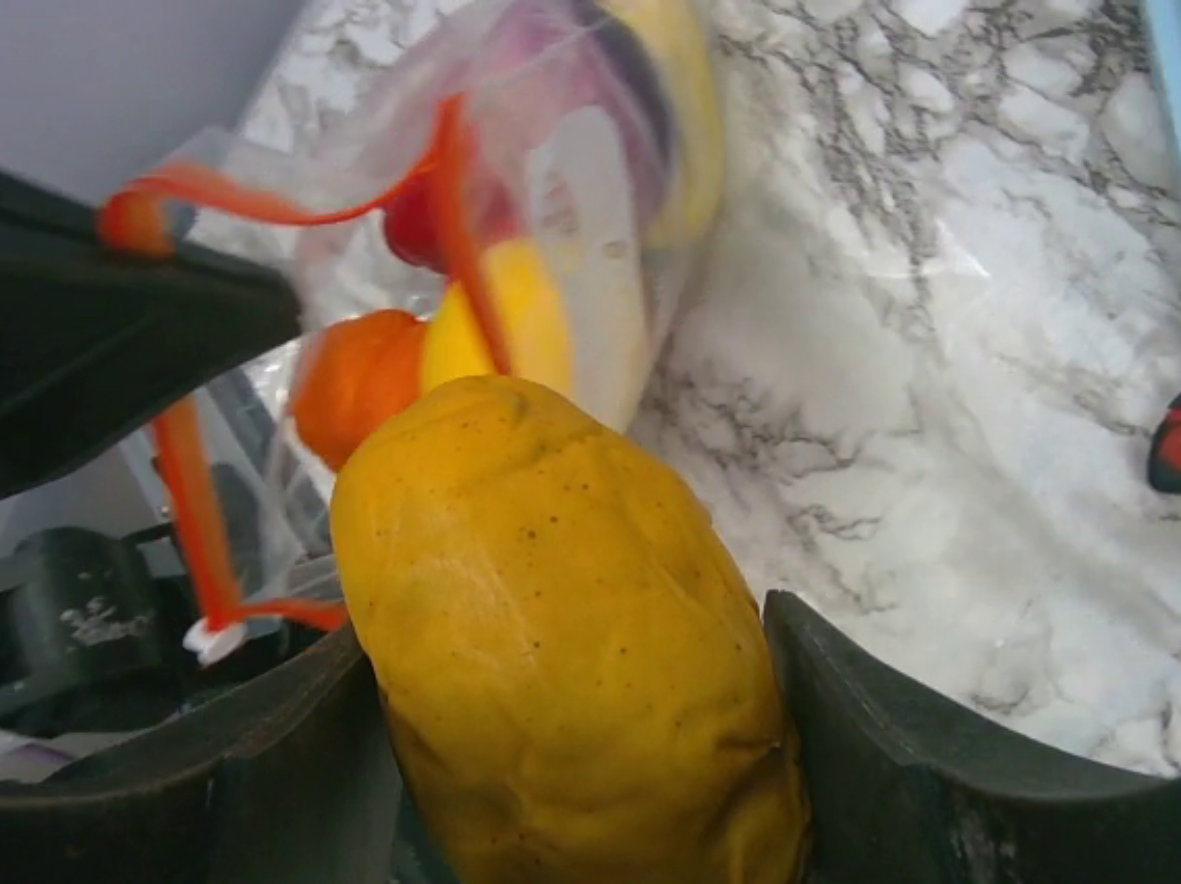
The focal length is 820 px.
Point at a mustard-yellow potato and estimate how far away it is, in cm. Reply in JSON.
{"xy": [555, 617], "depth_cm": 9.9}
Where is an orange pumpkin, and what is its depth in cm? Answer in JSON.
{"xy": [362, 378], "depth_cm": 22.6}
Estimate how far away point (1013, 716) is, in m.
0.28
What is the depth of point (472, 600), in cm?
10.0
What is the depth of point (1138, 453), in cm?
26.1
